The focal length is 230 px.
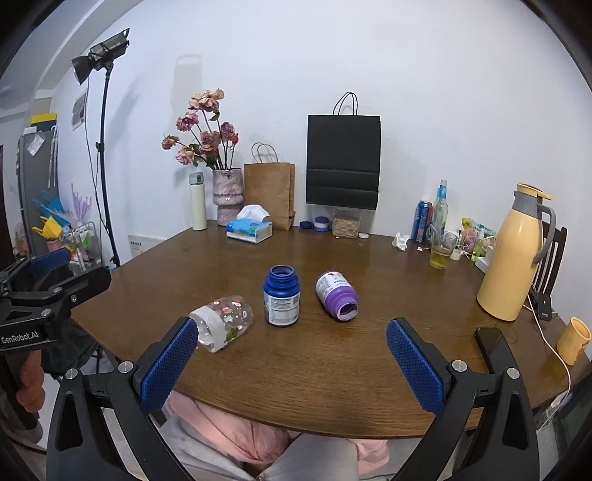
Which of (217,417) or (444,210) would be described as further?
(444,210)

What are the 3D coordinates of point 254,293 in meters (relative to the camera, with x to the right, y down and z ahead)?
(-0.082, 0.091, 0.481)

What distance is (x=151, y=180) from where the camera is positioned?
1065 millimetres

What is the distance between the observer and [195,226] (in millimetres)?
866

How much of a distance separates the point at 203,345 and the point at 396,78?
1.027 m

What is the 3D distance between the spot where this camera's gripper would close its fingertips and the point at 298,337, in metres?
0.257

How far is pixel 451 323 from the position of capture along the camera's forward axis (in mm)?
368

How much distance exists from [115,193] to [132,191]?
21.7cm

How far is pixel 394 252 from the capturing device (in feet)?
2.331

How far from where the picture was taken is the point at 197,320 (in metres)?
0.310

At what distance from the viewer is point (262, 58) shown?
70.2 cm

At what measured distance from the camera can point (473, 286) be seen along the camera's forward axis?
0.492 m

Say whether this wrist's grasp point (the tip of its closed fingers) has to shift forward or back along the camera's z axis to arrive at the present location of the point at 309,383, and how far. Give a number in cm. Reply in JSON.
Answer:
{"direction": "forward", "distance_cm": 14.5}

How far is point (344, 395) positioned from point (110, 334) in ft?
1.380

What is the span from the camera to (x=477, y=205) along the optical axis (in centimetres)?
70.8

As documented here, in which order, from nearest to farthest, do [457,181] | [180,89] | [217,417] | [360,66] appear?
[217,417], [360,66], [457,181], [180,89]

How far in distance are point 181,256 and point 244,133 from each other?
575mm

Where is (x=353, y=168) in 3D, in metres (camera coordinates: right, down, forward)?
(0.200, -0.272, 0.697)

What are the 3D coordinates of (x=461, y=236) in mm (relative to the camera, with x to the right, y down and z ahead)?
(680, -57, 728)

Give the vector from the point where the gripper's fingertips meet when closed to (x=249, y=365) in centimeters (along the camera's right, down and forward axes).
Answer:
(-6.4, 13.2, 17.3)

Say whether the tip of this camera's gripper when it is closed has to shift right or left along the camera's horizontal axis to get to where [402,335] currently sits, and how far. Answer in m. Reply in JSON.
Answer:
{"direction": "right", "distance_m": 0.050}

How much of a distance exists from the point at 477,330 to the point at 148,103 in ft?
5.386

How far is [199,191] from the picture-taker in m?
0.815

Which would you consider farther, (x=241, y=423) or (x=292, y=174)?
(x=292, y=174)

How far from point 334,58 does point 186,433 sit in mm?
1224

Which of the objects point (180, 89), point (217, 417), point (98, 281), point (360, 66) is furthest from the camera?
point (180, 89)
